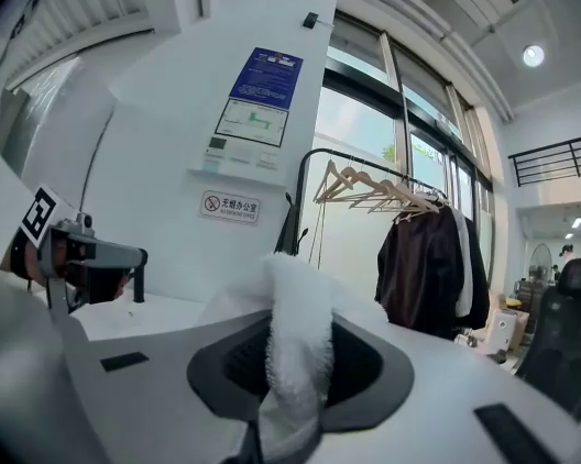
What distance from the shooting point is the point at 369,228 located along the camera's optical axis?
1048 millimetres

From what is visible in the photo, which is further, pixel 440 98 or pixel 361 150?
pixel 440 98

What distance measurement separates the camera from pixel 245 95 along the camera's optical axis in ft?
2.141

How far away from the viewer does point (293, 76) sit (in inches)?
27.46

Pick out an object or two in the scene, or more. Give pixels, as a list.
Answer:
- towel [295, 363]

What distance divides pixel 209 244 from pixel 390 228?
3.768ft

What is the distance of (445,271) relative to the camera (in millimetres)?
503

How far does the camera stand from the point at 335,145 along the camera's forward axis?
3.759ft

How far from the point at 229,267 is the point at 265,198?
335 millimetres

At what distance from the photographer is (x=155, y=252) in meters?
0.620

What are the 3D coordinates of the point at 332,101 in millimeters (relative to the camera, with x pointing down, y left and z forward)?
(-1147, -349, 1187)

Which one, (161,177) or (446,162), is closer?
(161,177)

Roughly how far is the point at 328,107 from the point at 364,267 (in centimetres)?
133.9

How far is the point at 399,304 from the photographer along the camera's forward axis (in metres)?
0.783

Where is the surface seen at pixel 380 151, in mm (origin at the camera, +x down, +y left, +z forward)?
(-731, -798, 1266)

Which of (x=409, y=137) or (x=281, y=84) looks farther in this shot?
(x=409, y=137)

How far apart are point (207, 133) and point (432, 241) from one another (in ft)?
3.629

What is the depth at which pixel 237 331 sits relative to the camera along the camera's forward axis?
0.078 meters
